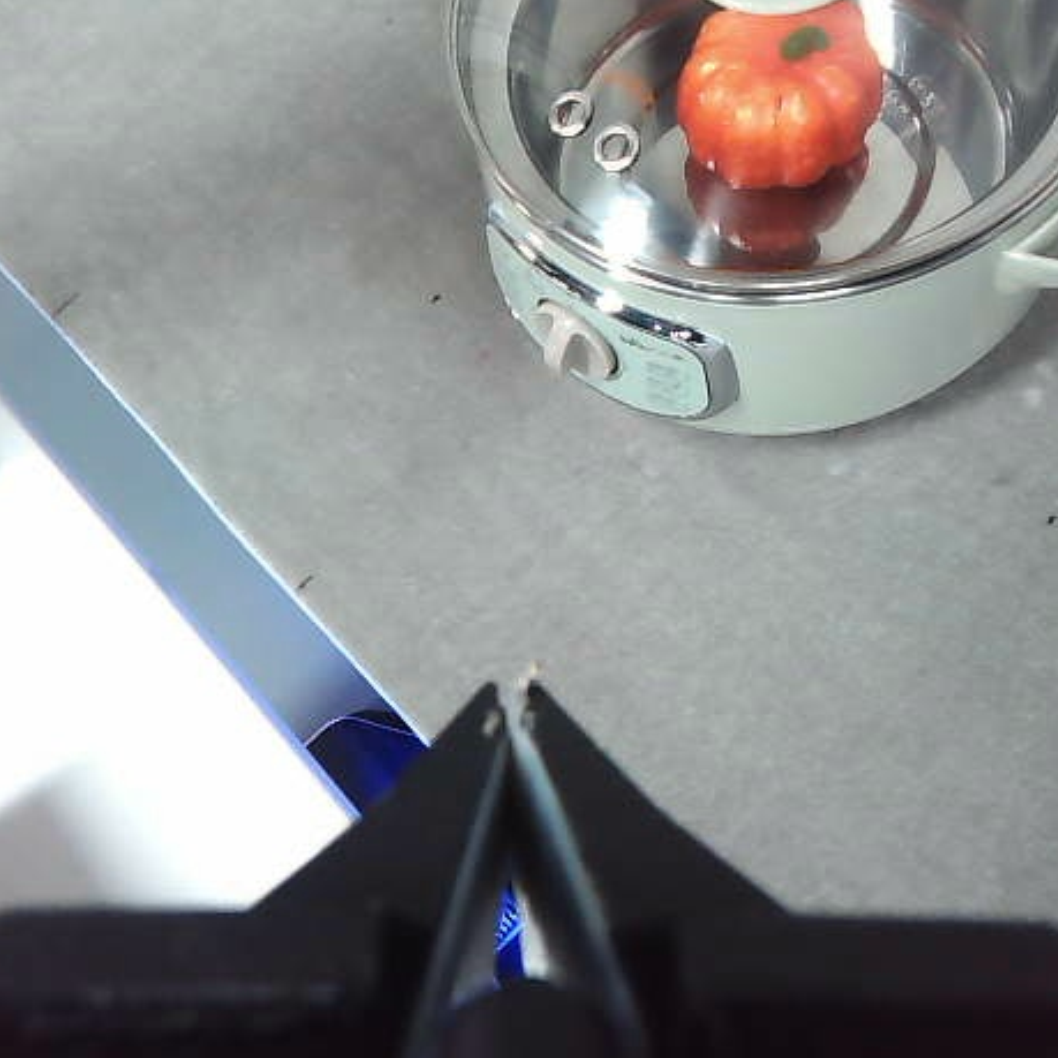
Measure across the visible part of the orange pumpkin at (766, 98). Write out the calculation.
Real size ~ 7.9 cm
Endpoints: (679, 106), (881, 88)
Size in the image = sqrt((881 - 679)**2 + (106 - 88)**2) = 203 px
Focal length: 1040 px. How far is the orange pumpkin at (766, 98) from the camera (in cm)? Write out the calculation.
Depth = focal length * real size / size in the image = 1040 * 7.9 / 203 = 40.5 cm
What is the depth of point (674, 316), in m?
0.364
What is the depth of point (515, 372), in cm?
50.5
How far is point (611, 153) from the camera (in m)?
0.486
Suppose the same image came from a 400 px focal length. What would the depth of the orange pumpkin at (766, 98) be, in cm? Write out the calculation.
Depth = focal length * real size / size in the image = 400 * 7.9 / 203 = 15.6 cm
